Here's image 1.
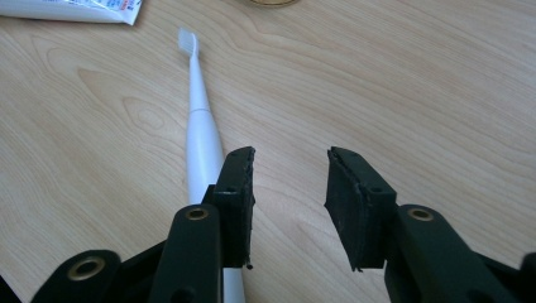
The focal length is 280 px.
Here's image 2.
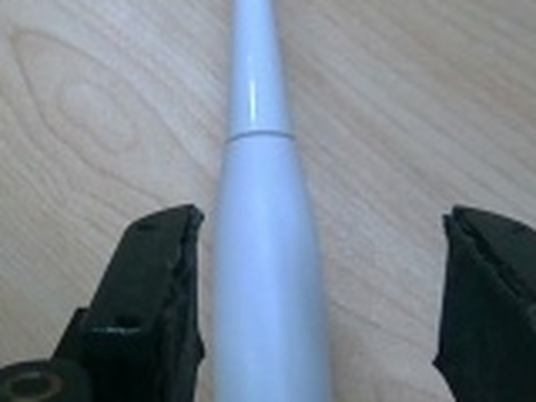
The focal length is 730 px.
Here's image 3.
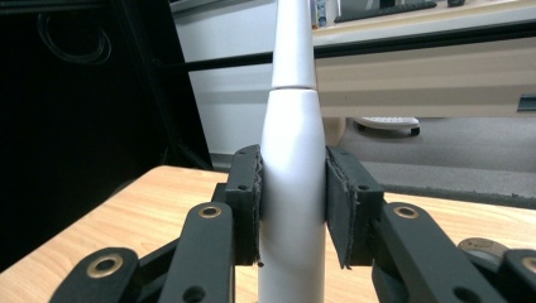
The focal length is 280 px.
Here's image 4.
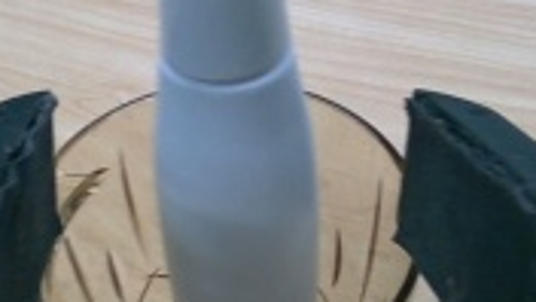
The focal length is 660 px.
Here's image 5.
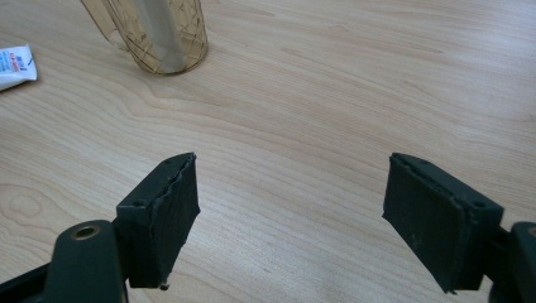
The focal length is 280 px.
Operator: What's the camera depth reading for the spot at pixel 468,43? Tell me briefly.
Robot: Depth: 26.6 cm.
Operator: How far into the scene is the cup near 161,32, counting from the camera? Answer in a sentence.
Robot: It's about 21.8 cm away.
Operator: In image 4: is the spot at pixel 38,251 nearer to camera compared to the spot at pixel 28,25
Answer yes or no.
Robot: Yes
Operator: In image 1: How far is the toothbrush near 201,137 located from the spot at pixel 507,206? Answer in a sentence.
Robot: It's about 19.7 cm.
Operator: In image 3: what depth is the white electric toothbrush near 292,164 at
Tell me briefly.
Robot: Depth: 9.4 cm.
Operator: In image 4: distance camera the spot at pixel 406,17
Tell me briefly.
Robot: Around 35.4 cm.
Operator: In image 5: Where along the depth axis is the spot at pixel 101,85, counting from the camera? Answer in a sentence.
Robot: It's about 24.7 cm away.
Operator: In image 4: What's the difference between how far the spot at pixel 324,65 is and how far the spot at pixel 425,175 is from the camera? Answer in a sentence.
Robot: It's 22.6 cm deeper.
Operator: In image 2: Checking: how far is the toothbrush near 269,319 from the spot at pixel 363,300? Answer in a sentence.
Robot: I get 2.7 cm.
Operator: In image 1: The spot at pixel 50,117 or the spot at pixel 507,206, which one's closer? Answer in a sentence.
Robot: The spot at pixel 507,206 is closer to the camera.
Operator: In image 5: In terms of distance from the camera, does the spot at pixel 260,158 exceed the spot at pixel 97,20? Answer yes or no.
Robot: No
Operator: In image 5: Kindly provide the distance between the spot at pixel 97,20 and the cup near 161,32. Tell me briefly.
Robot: Estimated: 7.6 cm.
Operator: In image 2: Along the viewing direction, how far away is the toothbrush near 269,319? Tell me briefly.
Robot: Somewhere near 15.4 cm.
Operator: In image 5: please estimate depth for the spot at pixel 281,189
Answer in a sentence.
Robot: That's 18.2 cm.
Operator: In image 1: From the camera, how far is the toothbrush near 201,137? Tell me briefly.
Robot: Somewhere near 17.9 cm.
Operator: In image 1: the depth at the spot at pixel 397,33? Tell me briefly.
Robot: Around 23.2 cm.
